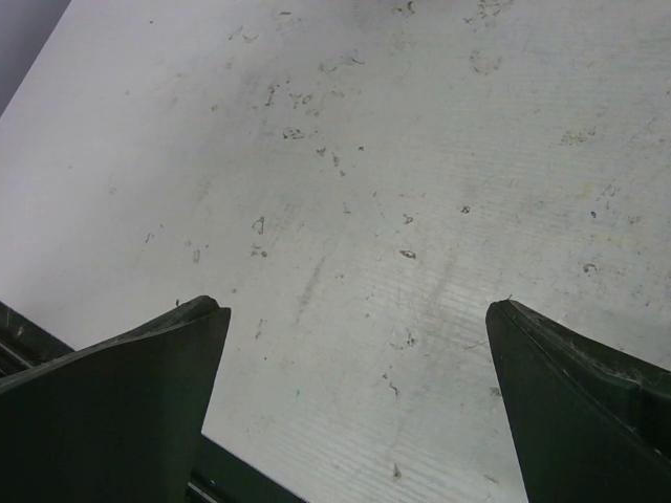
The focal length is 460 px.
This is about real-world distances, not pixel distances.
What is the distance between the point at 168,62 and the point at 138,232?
193mm

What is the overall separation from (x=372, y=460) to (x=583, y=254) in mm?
162

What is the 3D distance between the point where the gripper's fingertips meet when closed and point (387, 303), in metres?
0.133

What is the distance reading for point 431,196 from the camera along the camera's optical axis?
0.953 ft

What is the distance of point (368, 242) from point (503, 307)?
6.64 inches

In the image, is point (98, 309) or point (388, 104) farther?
point (98, 309)

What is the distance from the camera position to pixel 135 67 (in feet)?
1.649

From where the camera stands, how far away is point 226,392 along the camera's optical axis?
0.310m

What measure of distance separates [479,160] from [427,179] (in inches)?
1.39

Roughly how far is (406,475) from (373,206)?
6.48 inches

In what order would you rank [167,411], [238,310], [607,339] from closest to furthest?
[167,411], [607,339], [238,310]

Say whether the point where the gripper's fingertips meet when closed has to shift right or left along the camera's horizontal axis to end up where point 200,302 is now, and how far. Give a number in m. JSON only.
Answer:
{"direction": "left", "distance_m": 0.046}

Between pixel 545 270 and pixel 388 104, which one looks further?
pixel 388 104

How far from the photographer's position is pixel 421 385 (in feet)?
0.830

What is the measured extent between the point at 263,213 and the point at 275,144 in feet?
0.199

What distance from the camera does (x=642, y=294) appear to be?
0.218 metres

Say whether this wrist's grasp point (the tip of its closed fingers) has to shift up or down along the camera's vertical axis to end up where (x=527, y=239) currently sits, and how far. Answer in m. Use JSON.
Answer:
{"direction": "up", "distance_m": 0.025}

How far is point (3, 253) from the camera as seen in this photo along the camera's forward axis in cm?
49.0

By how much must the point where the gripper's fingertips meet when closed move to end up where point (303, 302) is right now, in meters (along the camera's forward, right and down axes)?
(0.157, -0.028, 0.016)

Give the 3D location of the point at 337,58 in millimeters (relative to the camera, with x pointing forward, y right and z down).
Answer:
(372, 2, -159)

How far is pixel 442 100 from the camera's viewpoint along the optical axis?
31.2cm

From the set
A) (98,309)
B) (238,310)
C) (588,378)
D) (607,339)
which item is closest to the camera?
(588,378)

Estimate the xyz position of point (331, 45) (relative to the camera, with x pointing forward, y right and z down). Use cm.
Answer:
(38.0, -0.3, -17.2)

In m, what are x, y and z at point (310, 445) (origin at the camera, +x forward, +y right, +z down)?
(0.270, -0.014, 0.115)

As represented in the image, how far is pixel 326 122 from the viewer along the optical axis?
0.353 metres

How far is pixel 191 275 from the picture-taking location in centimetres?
36.1

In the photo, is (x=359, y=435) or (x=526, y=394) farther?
(x=359, y=435)
